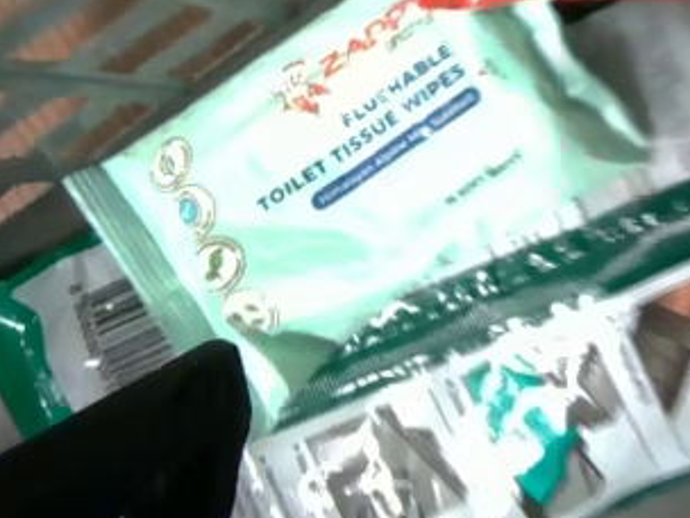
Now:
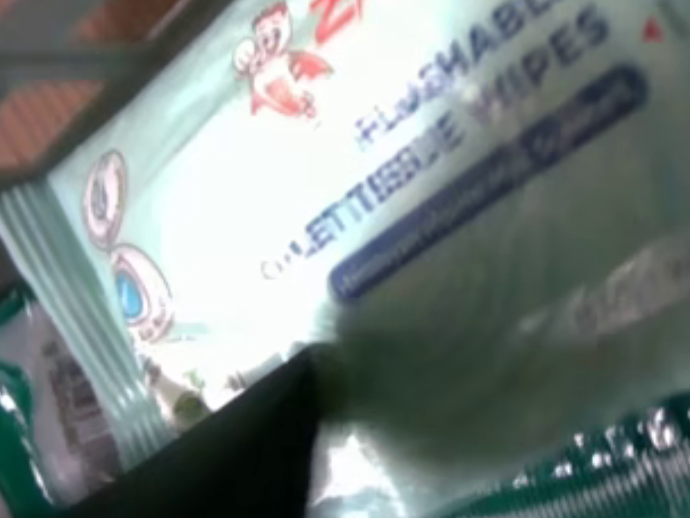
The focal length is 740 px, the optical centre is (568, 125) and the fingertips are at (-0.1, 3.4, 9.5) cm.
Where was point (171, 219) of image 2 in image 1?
[221, 170]
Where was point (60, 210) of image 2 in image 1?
[112, 181]
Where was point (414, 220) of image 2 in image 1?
[368, 161]
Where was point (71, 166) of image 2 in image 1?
[134, 150]
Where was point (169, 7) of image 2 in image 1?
[211, 63]
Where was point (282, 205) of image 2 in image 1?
[291, 158]
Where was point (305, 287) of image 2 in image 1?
[296, 204]
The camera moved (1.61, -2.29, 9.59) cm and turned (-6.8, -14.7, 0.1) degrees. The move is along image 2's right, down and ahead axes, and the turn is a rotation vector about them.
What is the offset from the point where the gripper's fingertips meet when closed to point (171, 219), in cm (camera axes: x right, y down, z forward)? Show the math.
Match in image 1: (221, 170)
Lens distortion: small
With the camera's turn undone = (221, 170) rotated by (6.8, 14.7, -0.1) degrees = (432, 82)
Parallax in x = 432 - 171 = 261 px
Pixels from centre = 432 - 568 = -136 px
Depth = (focal length × move right - pixels from centre × move ahead) / parallax = (740 × 1.61 - (-136) × 9.59) / 261 = (1191.4 - (-1304.24)) / 261 = 2495.64 / 261 = 9.6 cm
Right of the camera = (x - centre x) × depth / focal length = (171 - 568) × 9.6 / 740 = -5.2 cm
Down from the camera = (y - centre y) × depth / focal length = (219 - 125) × 9.6 / 740 = 1.2 cm
Offset = (right, down, depth) - fingertips = (-5.2, 1.2, 9.6) - (-0.1, 3.4, 9.5) = (-5.1, -2.2, 0.1) cm
Is that point where the fingertips would close? no
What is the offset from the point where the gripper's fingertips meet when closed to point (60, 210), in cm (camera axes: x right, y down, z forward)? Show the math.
Match in image 1: (112, 181)
Lens distortion: small
With the camera's turn undone = (112, 181) rotated by (6.8, 14.7, -0.1) degrees = (343, 92)
Parallax in x = 343 - 60 = 283 px
Pixels from centre = 343 - 568 = -225 px
Depth = (focal length × move right - pixels from centre × move ahead) / parallax = (740 × 1.61 - (-225) × 9.59) / 283 = (1191.4 - (-2157.75)) / 283 = 3349.15 / 283 = 11.8 cm
Right of the camera = (x - centre x) × depth / focal length = (60 - 568) × 11.8 / 740 = -8.1 cm
Down from the camera = (y - centre y) × depth / focal length = (210 - 125) × 11.8 / 740 = 1.4 cm
Offset = (right, down, depth) - fingertips = (-8.1, 1.4, 11.8) - (-0.1, 3.4, 9.5) = (-8.0, -2.0, 2.3) cm
Is that point where the fingertips would close? no
